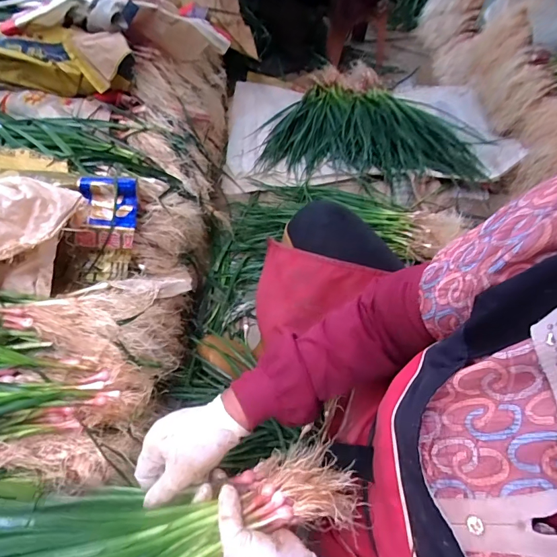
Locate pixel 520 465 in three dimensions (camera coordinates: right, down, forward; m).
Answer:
(0.133, 0.103, 0.216)

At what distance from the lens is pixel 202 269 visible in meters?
1.039

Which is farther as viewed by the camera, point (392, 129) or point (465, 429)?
point (392, 129)

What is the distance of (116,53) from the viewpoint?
80.4 cm

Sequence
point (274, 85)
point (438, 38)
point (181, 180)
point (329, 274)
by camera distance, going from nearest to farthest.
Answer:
point (329, 274)
point (181, 180)
point (274, 85)
point (438, 38)

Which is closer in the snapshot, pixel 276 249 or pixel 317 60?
pixel 276 249

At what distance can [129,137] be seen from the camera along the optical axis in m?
0.891

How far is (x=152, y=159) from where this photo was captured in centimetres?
88.5

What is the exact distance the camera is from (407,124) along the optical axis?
143.5 cm

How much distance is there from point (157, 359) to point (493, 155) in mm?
1206

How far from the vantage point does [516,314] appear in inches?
8.88

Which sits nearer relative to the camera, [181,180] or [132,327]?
[132,327]

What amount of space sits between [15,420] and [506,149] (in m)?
1.412

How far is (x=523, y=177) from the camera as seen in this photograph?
1.183 m

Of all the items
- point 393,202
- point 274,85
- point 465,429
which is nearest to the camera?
point 465,429

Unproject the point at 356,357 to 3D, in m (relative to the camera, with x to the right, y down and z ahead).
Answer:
(0.080, 0.082, 0.404)

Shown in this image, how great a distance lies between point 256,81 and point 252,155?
47.1 cm

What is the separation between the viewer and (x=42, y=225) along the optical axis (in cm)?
57.8

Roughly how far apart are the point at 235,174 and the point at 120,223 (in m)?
0.645

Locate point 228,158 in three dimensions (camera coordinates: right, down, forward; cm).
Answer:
(-17.1, -40.9, 133.4)

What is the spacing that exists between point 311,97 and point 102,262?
1.173 m

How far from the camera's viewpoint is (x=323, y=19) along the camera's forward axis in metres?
1.816

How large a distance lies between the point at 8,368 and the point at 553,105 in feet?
4.813
